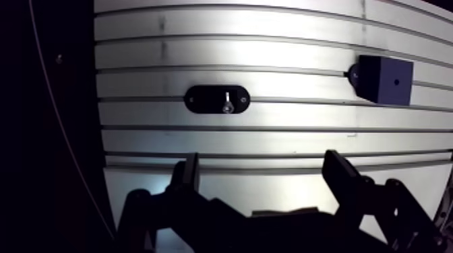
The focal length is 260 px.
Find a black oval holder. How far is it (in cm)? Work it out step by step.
Position in the image: (201, 99)
Opposite edges: (183, 99), (250, 99)
Span in pixels = 250 - 183 = 67 px
Actual span ~ 10.6 cm
Distance = focal length * actual span / span in pixels = 260 * 10.6 / 67 = 41.1 cm
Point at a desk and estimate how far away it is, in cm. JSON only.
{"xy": [269, 141], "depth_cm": 43.8}
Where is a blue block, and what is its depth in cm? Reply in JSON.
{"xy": [377, 76], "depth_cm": 33.7}
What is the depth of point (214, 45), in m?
0.393
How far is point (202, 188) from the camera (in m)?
0.450
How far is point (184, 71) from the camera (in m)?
0.405
